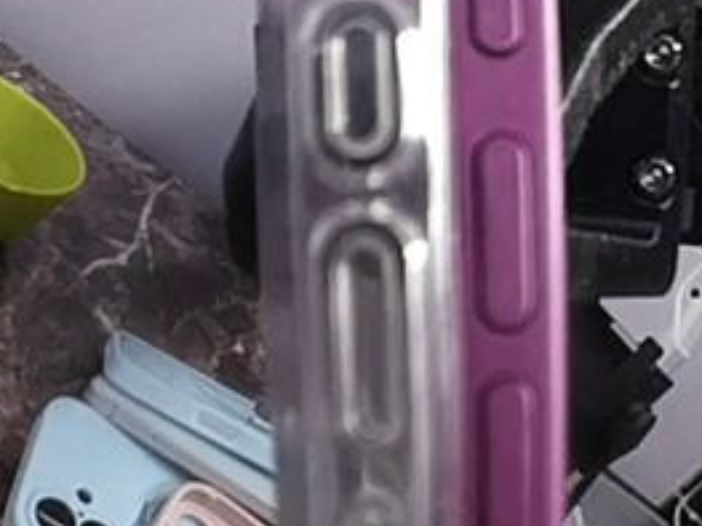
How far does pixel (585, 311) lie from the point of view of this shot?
Approximately 496 mm.
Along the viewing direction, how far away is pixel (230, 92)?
715 mm, roughly.
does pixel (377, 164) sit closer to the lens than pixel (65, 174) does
Yes
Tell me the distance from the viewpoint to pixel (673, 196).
162 mm or so.
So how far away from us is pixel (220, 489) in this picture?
Close to 350 mm.
